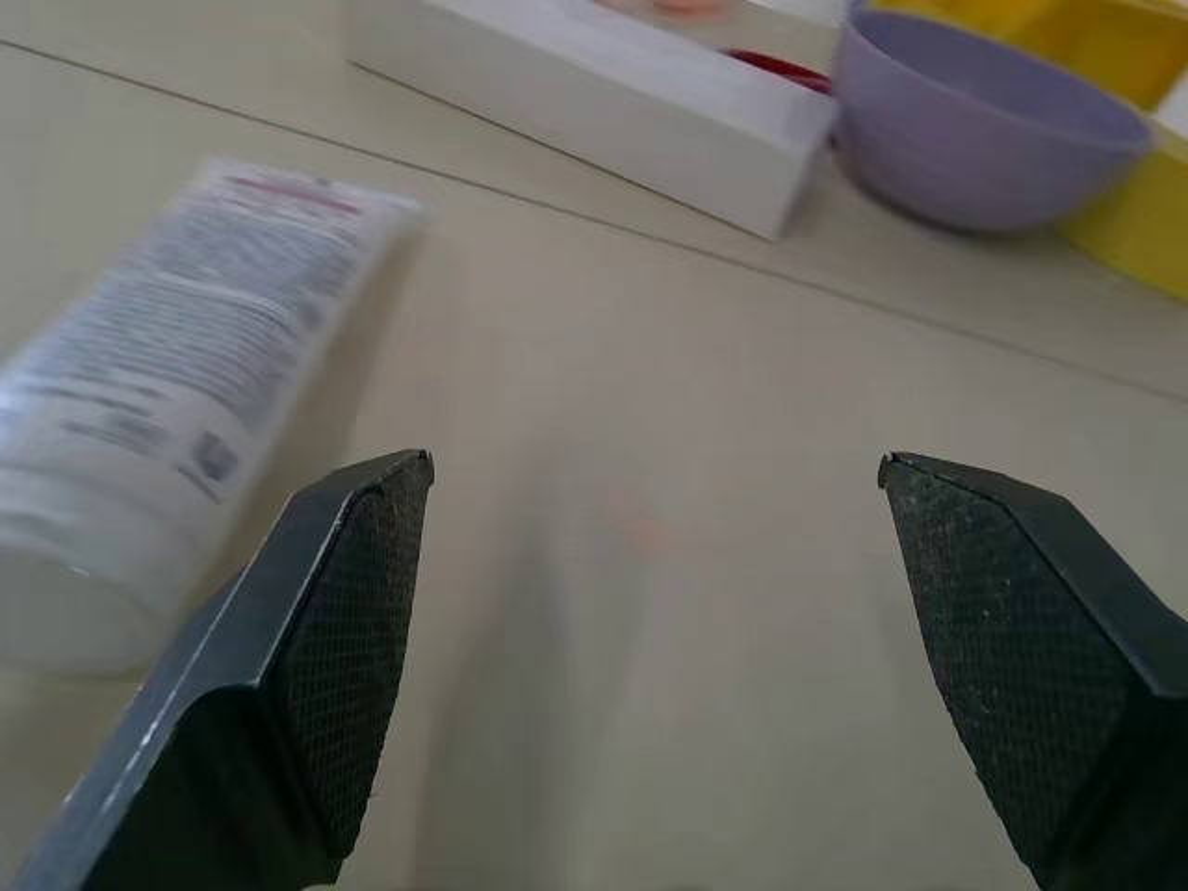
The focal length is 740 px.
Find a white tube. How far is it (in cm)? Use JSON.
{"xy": [145, 409], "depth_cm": 12.4}
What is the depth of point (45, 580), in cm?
11.0
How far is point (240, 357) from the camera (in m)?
0.147
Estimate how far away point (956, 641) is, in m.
0.082
